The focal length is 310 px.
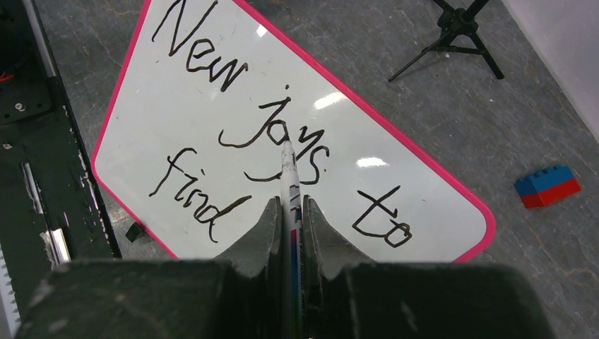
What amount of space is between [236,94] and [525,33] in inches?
20.79

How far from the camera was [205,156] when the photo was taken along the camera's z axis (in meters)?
0.299

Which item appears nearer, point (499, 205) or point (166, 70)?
point (166, 70)

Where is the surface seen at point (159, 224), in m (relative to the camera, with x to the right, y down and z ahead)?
(-0.160, 0.062, 0.354)

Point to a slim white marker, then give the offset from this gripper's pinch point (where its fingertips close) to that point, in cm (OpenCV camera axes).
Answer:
(288, 173), offset (-0.3, -1.5, 0.9)

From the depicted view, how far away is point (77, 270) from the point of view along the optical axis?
34mm

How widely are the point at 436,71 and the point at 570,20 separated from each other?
0.216 metres

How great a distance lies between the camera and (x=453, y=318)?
1.19 inches

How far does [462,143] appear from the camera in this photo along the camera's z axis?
454mm

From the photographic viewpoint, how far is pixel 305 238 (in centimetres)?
9.4

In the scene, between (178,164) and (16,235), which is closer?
(178,164)

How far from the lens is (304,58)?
0.773 feet

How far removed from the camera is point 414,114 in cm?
45.9

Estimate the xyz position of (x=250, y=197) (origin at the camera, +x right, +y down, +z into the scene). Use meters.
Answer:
(-0.045, 0.026, 0.293)

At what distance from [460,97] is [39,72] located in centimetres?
61.1

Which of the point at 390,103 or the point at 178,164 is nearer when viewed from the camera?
the point at 178,164

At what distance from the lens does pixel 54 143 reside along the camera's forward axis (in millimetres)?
403

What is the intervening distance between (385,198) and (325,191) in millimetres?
49
